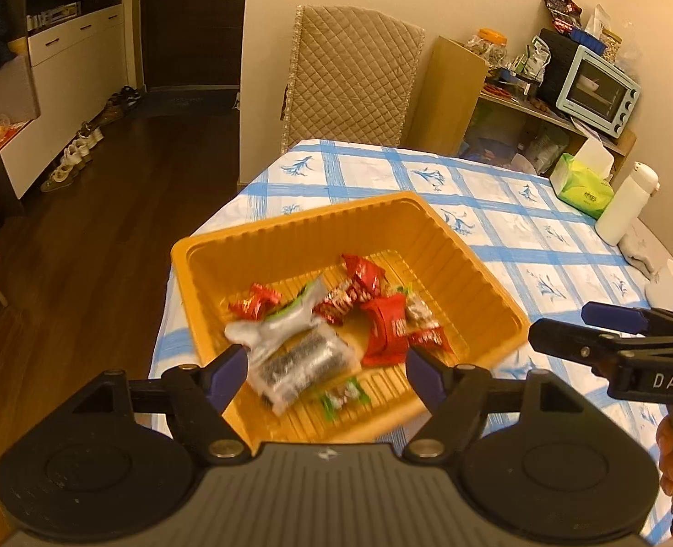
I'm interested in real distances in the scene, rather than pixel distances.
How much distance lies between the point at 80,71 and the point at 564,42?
2642 mm

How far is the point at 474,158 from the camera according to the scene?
3.636ft

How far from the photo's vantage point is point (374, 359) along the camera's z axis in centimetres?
30.2

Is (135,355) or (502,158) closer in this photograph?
(135,355)

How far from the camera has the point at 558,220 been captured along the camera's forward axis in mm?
553

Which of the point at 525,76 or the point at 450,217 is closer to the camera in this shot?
the point at 450,217

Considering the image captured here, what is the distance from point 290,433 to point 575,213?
2.252 feet

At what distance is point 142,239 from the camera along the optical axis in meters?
1.309

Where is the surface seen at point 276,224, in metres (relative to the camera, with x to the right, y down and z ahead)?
(-0.056, -0.046, 0.312)

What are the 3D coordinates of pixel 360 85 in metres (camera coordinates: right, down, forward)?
(0.083, -0.629, 1.023)

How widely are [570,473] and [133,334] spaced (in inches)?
49.02

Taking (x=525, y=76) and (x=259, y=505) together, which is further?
(x=525, y=76)

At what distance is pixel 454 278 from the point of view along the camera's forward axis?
0.345m

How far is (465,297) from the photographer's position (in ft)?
1.100

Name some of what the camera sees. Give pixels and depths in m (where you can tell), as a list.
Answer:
- white cup [667,287]
- white bottle [624,207]
- orange plastic tray [290,248]: 0.333 m
- green tissue box [585,191]: 0.568 m
- quilted chair [349,78]: 1.002 m

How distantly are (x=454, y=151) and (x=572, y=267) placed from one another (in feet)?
2.319

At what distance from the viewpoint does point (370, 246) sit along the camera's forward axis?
38.7cm

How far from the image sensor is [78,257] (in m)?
1.178
